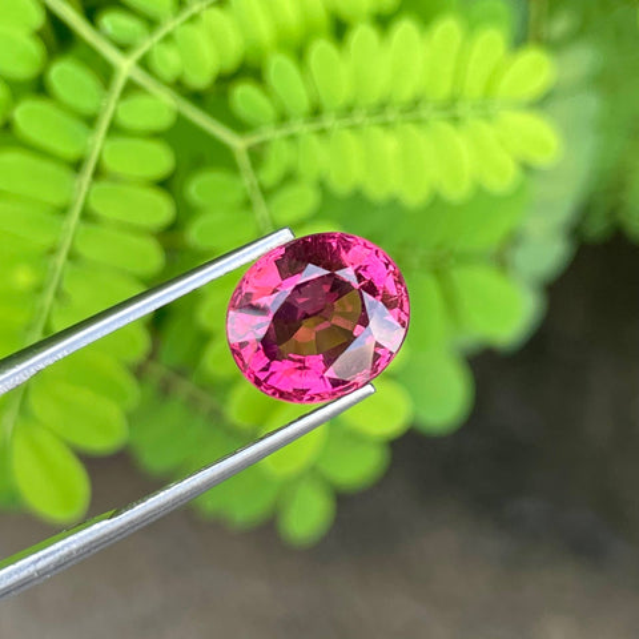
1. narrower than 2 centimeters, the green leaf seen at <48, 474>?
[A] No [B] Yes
B
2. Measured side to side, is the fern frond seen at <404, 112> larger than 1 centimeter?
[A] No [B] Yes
B
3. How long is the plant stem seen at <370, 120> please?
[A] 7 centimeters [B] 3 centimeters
B
